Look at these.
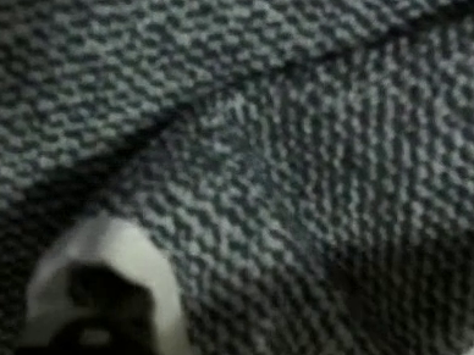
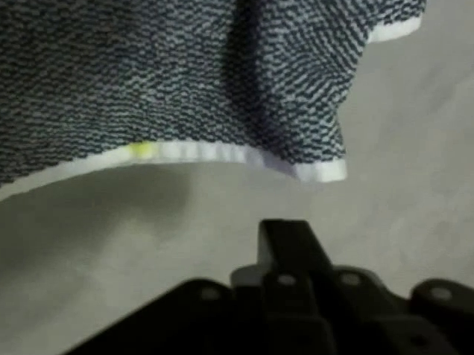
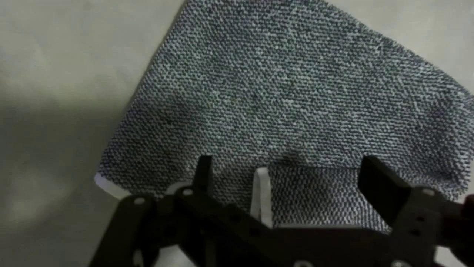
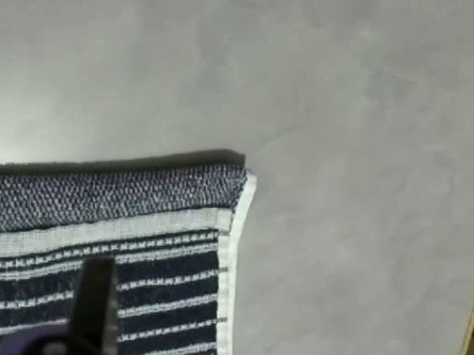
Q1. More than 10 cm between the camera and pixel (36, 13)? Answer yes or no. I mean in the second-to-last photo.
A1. Yes

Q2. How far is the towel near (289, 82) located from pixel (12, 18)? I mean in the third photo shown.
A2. 21.7 cm

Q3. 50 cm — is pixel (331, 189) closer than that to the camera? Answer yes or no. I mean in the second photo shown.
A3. Yes

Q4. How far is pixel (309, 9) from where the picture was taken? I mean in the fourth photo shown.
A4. 44.1 cm

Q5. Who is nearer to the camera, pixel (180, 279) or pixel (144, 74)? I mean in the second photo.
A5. Pixel (144, 74)

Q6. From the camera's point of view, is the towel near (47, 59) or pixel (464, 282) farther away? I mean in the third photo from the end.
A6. Pixel (464, 282)

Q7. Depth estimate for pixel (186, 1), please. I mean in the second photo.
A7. 20.4 cm

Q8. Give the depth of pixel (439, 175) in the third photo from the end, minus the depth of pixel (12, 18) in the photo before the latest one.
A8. 15.8 cm

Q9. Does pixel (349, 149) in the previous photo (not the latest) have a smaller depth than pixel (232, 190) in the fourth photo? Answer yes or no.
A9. Yes

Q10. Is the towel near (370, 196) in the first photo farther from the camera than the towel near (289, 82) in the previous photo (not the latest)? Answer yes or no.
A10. No

